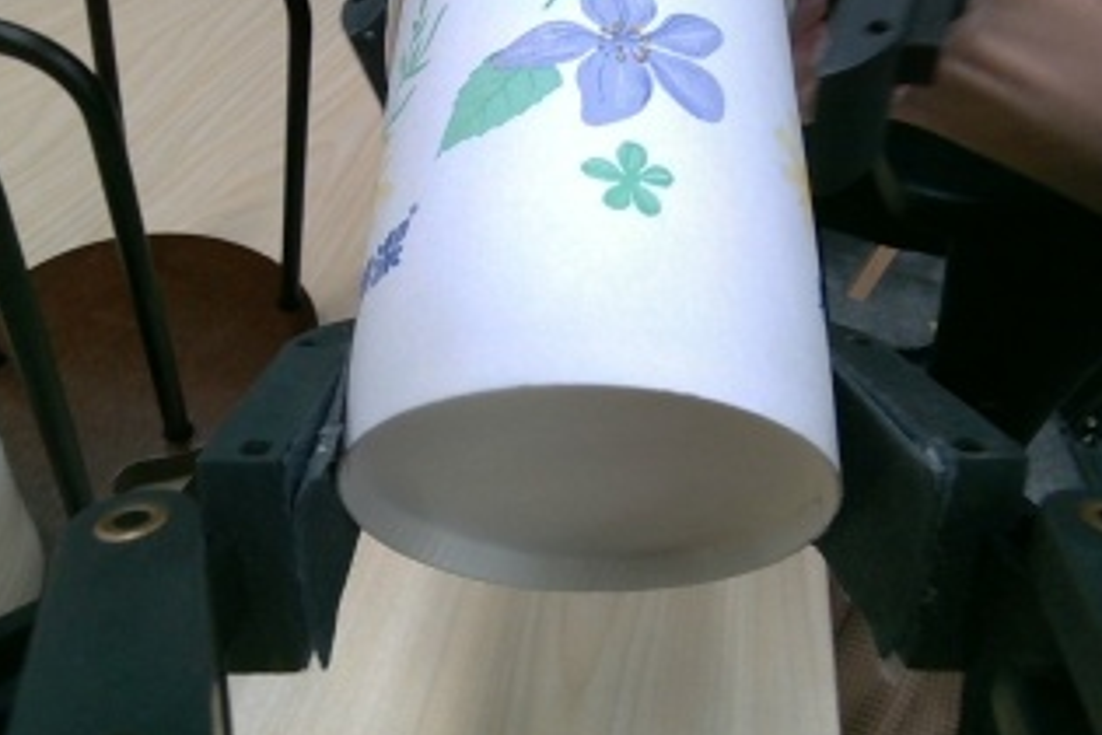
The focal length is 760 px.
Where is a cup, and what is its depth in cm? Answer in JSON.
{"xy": [589, 442], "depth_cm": 6.5}
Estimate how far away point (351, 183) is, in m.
0.352
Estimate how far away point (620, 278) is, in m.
0.061
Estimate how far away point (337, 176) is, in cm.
35.5
